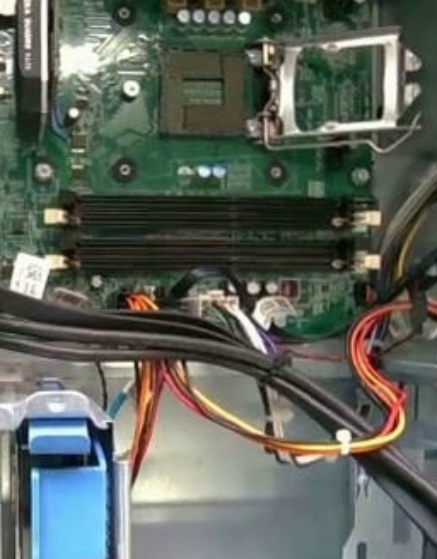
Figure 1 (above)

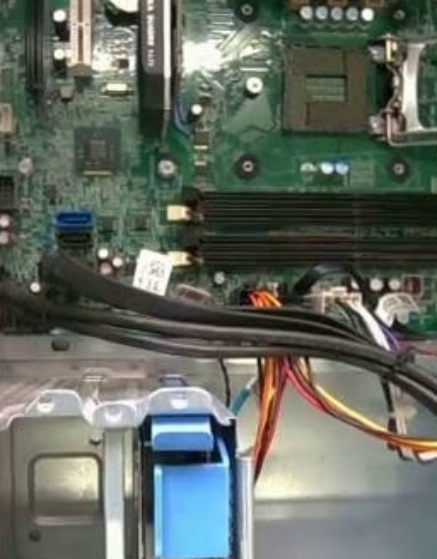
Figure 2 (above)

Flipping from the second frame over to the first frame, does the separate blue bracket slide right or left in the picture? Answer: left
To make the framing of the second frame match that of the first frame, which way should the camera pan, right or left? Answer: right
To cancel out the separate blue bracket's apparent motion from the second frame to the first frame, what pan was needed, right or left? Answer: left
